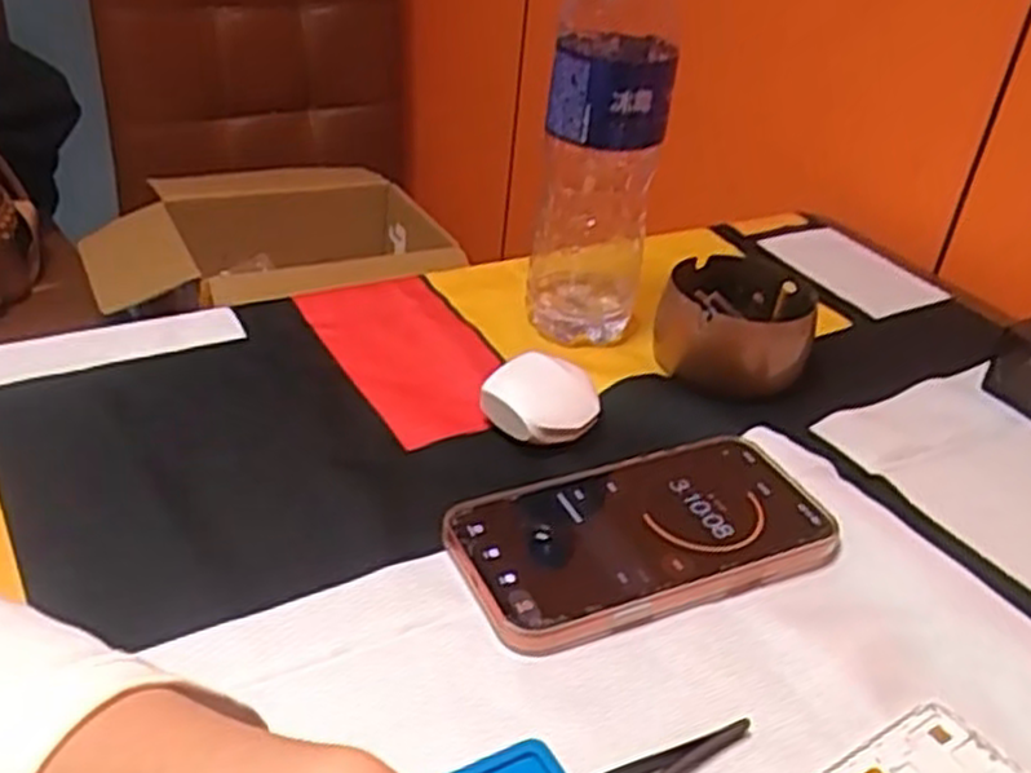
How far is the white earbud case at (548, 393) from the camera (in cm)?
48.8
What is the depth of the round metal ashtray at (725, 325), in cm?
56.0
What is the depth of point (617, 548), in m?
0.42
